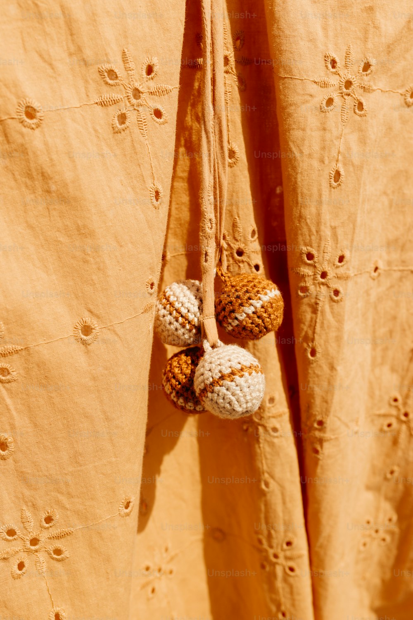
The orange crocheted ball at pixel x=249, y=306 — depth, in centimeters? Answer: Around 22.9 centimeters.
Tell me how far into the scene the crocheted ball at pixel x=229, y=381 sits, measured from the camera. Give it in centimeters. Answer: Around 22.0 centimeters.
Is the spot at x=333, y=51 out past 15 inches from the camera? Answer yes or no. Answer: No.
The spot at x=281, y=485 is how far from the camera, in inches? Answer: Around 11.4 inches.
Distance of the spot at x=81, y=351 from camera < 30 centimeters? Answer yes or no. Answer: Yes.
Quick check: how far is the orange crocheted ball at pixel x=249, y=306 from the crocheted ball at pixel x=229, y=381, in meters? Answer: Around 0.030 meters.
